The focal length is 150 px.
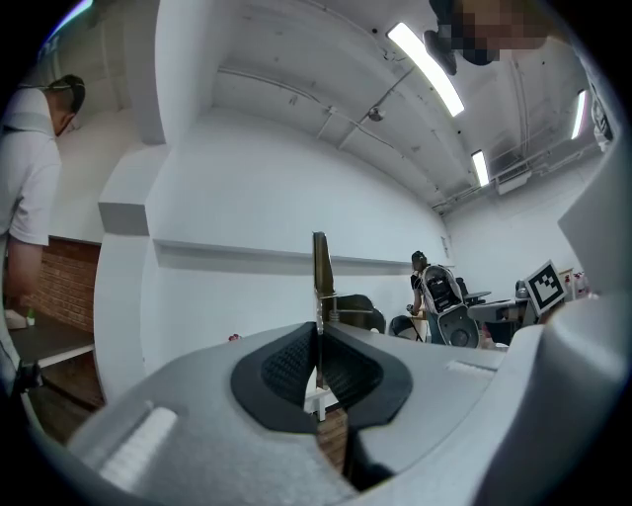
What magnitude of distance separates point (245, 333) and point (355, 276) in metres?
1.21

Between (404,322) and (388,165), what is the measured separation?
246.3 centimetres

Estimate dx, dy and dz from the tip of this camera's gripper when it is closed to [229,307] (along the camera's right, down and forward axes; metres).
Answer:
(-0.627, 0.357, 0.837)

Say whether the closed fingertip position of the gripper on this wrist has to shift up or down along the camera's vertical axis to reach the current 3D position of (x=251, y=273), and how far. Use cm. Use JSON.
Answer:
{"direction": "down", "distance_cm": 12.0}

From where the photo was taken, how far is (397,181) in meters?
2.55

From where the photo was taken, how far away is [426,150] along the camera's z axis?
6.216 feet

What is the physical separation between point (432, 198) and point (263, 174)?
3816 mm

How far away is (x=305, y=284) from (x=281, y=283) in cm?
21.5

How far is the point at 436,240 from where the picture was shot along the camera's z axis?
9.680 ft

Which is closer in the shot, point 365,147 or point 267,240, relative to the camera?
point 267,240

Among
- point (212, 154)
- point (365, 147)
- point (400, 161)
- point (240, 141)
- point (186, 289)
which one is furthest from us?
point (400, 161)

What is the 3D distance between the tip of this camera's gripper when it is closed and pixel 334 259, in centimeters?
136.3

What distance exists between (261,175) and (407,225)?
2.27m

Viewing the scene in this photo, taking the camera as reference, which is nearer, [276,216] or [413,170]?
[276,216]

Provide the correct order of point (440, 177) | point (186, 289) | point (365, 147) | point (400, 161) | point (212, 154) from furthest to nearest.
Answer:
1. point (440, 177)
2. point (400, 161)
3. point (365, 147)
4. point (212, 154)
5. point (186, 289)

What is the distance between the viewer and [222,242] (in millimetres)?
895

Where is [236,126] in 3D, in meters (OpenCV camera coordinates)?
(-0.814, -1.276, 1.159)

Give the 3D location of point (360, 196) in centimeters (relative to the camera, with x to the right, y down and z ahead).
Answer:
(57.0, -69.2, 177.6)

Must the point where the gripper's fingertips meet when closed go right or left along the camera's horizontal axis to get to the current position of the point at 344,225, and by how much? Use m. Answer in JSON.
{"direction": "right", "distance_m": 0.278}

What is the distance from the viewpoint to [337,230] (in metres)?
1.41

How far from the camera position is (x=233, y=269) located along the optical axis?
1035 millimetres

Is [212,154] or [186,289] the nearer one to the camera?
[186,289]

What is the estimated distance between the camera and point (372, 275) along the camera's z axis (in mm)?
1746

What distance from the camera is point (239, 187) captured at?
104.3 cm

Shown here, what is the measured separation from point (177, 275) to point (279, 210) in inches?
35.96

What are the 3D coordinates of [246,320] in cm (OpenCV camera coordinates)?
(-50.8, 51.2, 97.6)

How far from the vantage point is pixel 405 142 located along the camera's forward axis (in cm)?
181.8
